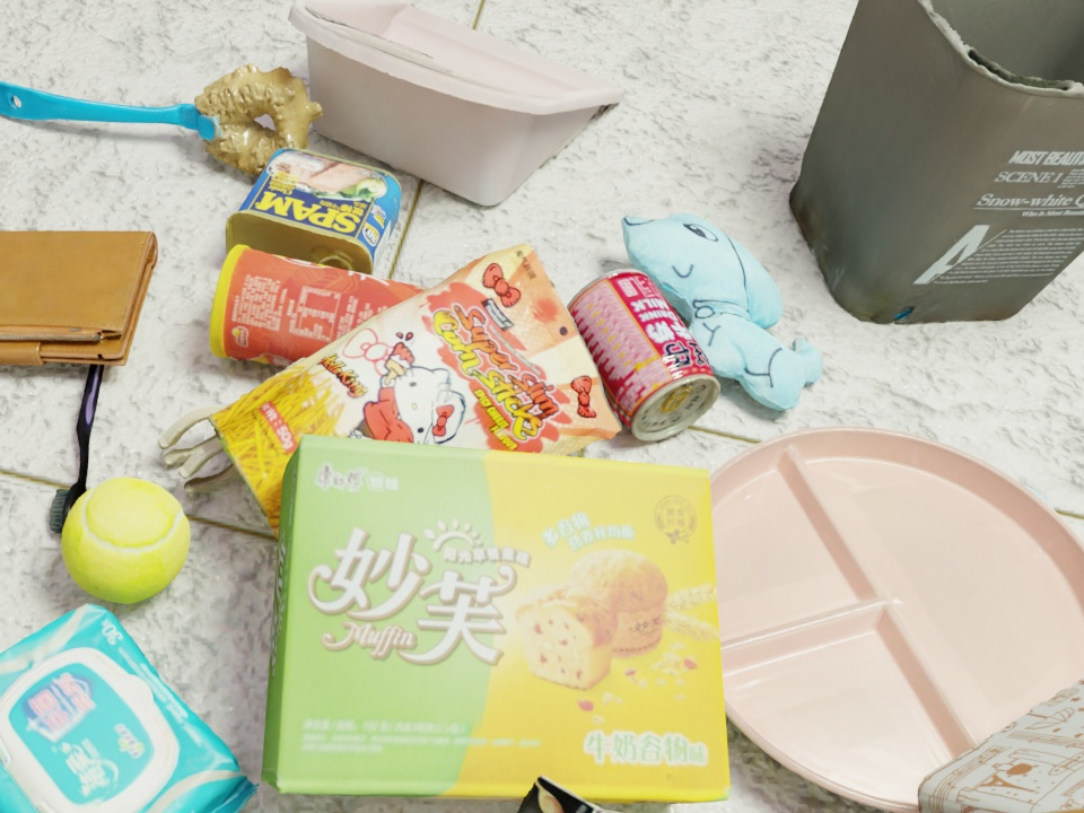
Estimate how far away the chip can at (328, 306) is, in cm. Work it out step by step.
Opposite edges: (228, 251), (415, 294)
Physical span across the line of sight ≈ 11.9 cm
Span in pixels = √((415 - 228)² + (294 - 251)²) = 192 px
Focal length ≈ 1040 px
Depth = focal length × physical span / span in pixels = 1040 × 11.9 / 192 = 64.5 cm
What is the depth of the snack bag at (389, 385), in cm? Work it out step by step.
Opposite edges: (253, 497), (580, 333)
Physical span across the line of sight ≈ 20.4 cm
Span in pixels = √((580 - 253)² + (497 - 333)²) = 366 px
Depth = focal length × physical span / span in pixels = 1040 × 20.4 / 366 = 58.0 cm
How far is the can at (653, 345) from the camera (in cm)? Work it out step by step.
Opposite edges: (604, 276), (682, 431)
Physical span across the line of sight ≈ 11.0 cm
Span in pixels = √((682 - 604)² + (431 - 276)²) = 174 px
Depth = focal length × physical span / span in pixels = 1040 × 11.0 / 174 = 65.7 cm
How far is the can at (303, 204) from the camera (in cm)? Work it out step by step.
Opposite edges: (244, 198), (396, 224)
Physical span across the line of sight ≈ 10.5 cm
Span in pixels = √((396 - 244)² + (224 - 198)²) = 154 px
Depth = focal length × physical span / span in pixels = 1040 × 10.5 / 154 = 70.9 cm
